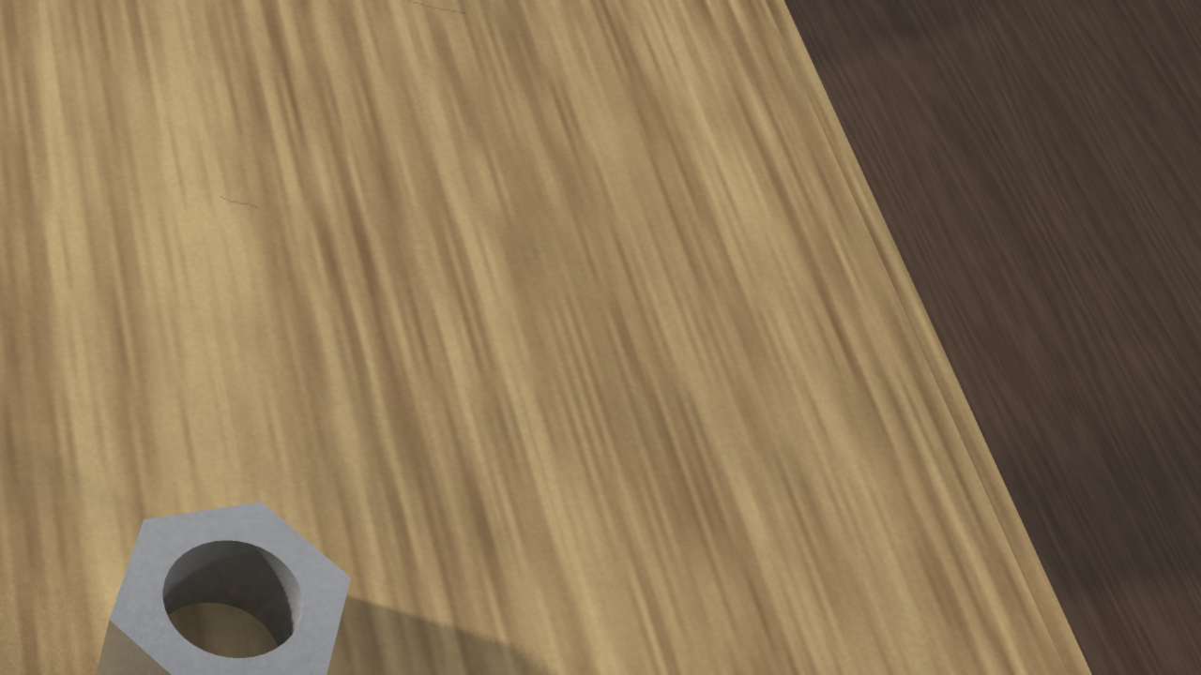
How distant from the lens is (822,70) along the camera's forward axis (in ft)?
5.94

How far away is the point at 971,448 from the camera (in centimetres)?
32.1

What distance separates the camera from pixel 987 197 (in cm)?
176.5

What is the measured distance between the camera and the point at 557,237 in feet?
1.06

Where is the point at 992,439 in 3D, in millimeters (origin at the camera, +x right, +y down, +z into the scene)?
(293, 76, 1578)

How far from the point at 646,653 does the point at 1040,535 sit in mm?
1292

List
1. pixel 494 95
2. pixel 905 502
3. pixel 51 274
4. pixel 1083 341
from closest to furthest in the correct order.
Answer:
pixel 51 274
pixel 905 502
pixel 494 95
pixel 1083 341

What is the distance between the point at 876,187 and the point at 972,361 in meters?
0.18

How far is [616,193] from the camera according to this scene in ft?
1.10

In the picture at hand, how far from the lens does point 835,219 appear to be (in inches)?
13.65

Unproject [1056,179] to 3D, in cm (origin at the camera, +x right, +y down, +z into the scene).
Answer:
(39.1, -13.6, 181.0)

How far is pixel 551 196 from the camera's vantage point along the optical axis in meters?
0.33

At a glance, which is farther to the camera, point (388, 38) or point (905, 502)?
point (388, 38)

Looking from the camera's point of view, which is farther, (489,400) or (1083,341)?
(1083,341)

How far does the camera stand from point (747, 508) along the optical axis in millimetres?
300

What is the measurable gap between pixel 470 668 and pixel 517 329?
60mm

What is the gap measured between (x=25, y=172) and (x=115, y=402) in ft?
0.14
